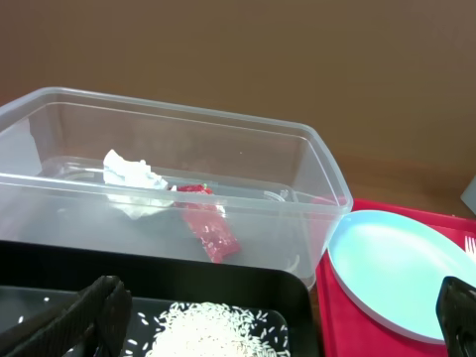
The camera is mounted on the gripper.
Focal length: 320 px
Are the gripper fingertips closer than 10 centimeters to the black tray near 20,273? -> No
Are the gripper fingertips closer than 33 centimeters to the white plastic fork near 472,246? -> No
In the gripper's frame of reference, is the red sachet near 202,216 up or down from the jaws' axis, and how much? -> 6.5 centimeters down
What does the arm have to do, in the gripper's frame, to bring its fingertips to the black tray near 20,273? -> 20.5 centimeters to the left, then 10.2 centimeters down, then 11.8 centimeters forward
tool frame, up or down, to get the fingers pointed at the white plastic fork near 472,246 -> Down
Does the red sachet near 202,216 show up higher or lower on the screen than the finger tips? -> Higher
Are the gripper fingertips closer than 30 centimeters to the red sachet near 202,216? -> Yes
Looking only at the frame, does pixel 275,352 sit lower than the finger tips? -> Yes
